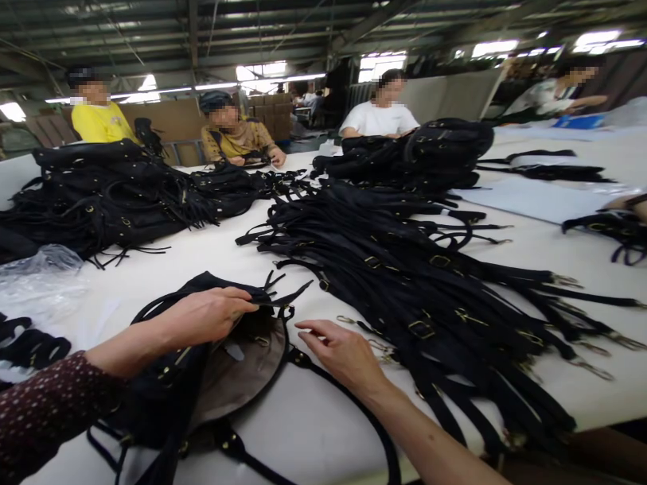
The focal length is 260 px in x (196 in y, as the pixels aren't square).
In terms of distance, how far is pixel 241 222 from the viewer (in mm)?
868

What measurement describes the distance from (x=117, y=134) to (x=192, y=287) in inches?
64.17

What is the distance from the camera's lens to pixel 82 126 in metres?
1.126

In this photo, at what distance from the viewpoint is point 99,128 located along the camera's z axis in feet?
3.833

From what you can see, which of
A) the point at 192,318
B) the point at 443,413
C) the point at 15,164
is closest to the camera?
the point at 192,318

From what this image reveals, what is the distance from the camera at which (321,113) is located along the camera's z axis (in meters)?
6.367

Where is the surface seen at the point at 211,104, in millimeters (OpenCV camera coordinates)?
(-593, -1009, 1243)

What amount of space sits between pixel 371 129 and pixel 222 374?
2.147m

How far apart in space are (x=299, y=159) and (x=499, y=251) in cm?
110.6

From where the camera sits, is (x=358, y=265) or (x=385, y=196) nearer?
(x=358, y=265)

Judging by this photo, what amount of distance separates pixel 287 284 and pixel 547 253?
0.593 metres

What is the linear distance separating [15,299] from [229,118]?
146.4 cm

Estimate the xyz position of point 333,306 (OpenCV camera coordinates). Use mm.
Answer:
(14, 168, 542)

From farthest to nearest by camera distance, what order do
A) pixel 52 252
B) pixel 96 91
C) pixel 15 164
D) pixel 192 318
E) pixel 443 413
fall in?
pixel 96 91, pixel 15 164, pixel 52 252, pixel 443 413, pixel 192 318

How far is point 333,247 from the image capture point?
0.617m

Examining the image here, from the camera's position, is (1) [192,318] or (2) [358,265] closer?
(1) [192,318]

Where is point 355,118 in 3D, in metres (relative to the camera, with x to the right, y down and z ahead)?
(0.212, -1.175, 1.908)

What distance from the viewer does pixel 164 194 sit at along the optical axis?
0.764 meters

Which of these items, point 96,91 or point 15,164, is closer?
point 15,164

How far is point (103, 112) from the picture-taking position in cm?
116.3

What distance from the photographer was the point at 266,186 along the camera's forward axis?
1054mm

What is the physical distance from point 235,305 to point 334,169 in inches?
40.34

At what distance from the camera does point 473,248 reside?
0.727m
